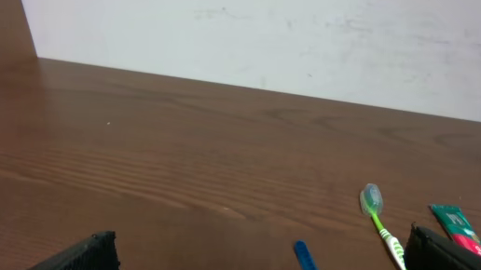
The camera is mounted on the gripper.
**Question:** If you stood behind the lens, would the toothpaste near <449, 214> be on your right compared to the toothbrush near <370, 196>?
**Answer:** yes

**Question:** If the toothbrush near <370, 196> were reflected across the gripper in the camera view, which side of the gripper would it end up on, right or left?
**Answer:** left

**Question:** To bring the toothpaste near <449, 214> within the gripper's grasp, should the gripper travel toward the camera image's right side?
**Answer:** yes

